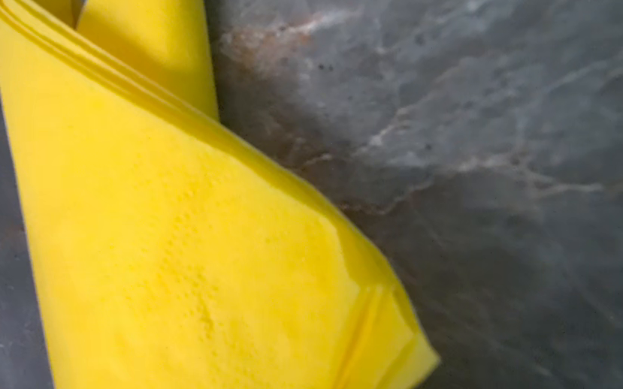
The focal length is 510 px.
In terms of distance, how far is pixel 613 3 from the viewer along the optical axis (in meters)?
0.066

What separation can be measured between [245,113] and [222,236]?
0.086ft

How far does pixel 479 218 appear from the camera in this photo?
0.079 meters

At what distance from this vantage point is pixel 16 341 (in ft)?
0.630

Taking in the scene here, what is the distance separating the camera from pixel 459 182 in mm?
80

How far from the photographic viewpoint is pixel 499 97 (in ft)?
0.248

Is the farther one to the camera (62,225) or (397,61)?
(62,225)

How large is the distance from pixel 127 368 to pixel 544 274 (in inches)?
3.27

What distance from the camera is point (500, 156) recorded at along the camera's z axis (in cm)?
7.6

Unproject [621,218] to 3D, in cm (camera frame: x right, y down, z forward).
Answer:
(4.0, 0.3, 6.8)

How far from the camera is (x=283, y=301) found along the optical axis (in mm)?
90

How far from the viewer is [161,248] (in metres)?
0.100

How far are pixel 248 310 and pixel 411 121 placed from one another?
0.043 metres

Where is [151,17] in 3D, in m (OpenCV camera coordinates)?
(-0.033, -0.034, 0.102)

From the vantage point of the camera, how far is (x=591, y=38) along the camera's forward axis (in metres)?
0.068

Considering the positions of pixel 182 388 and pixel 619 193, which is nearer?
pixel 619 193

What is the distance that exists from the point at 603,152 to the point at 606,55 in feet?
0.039

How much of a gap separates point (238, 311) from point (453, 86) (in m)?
0.052

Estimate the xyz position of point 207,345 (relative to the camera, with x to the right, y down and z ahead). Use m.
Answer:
(-0.020, 0.027, 0.098)

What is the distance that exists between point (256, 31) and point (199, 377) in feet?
0.216
